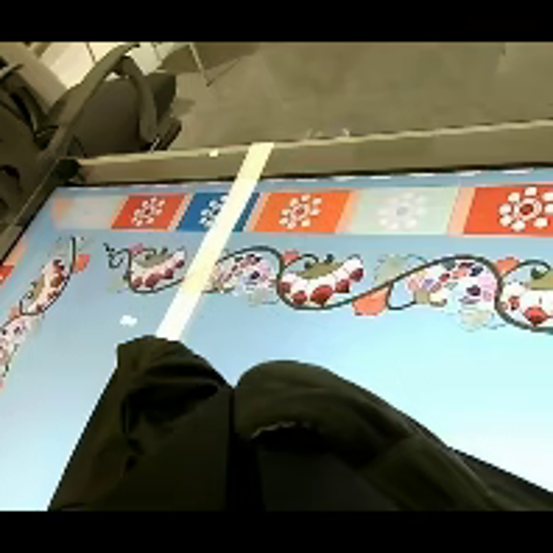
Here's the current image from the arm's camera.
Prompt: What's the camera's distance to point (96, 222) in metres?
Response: 1.124

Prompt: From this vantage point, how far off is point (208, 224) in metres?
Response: 0.984

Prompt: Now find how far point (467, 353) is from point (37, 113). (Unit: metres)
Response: 1.508

